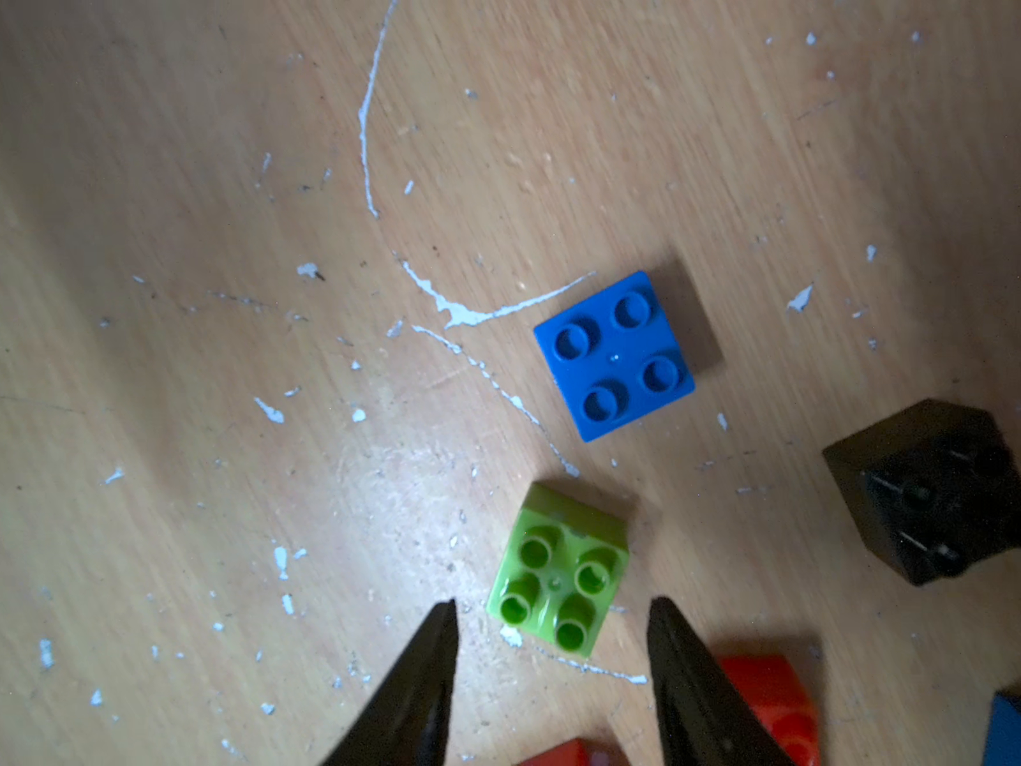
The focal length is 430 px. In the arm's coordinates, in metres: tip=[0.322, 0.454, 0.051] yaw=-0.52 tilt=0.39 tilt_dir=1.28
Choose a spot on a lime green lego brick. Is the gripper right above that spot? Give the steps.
Lime green lego brick: pixel (565, 556)
Going straight down, the gripper lands at: (551, 572)
Offset right in the image ≈ 0.004 m
Offset up in the image ≈ 0.005 m
Image right, in the arm's axes = (cos(yaw), sin(yaw)) = (cos(-0.52), sin(-0.52)) = (0.868, -0.497)
Image up, in the arm's axes = (-sin(yaw), cos(yaw)) = (0.497, 0.868)
Move = offset right * image right + offset up * image up = 0.004 * (0.868, -0.497) + 0.005 * (0.497, 0.868) = (0.006, 0.002) m
Goal = tip + move = (0.322, 0.454) + (0.006, 0.002) = (0.328, 0.456) m
Length of the move = sqrt(0.006^2 + 0.002^2) = 0.006 m
Lined up (within 0.02 m)? 0.006 < 0.02, so yes
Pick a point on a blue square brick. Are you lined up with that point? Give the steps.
Blue square brick: pixel (612, 352)
Going straight down, the gripper lands at: (551, 572)
Offset right in the image ≈ 0.015 m
Offset up in the image ≈ 0.056 m
Image right, in the arm's axes = (cos(yaw), sin(yaw)) = (cos(-0.52), sin(-0.52)) = (0.868, -0.497)
Image up, in the arm's axes = (-sin(yaw), cos(yaw)) = (0.497, 0.868)
Move = offset right * image right + offset up * image up = 0.015 * (0.868, -0.497) + 0.056 * (0.497, 0.868) = (0.041, 0.041) m
Goal = tip + move = (0.322, 0.454) + (0.041, 0.041) = (0.363, 0.495) m
Length of the move = sqrt(0.041^2 + 0.041^2) = 0.058 m
Lined up (within 0.02 m)? 0.058 >= 0.02, so no
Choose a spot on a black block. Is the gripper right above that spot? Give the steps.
Black block: pixel (926, 477)
Going straight down, the gripper lands at: (551, 572)
Offset right in the image ≈ 0.091 m
Offset up in the image ≈ 0.029 m
Image right, in the arm's axes = (cos(yaw), sin(yaw)) = (cos(-0.52), sin(-0.52)) = (0.868, -0.497)
Image up, in the arm's axes = (-sin(yaw), cos(yaw)) = (0.497, 0.868)
Move = offset right * image right + offset up * image up = 0.091 * (0.868, -0.497) + 0.029 * (0.497, 0.868) = (0.093, -0.020) m
Goal = tip + move = (0.322, 0.454) + (0.093, -0.020) = (0.415, 0.434) m
Length of the move = sqrt(0.093^2 + (-0.020)^2) = 0.095 m
Lined up (within 0.02 m)? 0.095 >= 0.02, so no
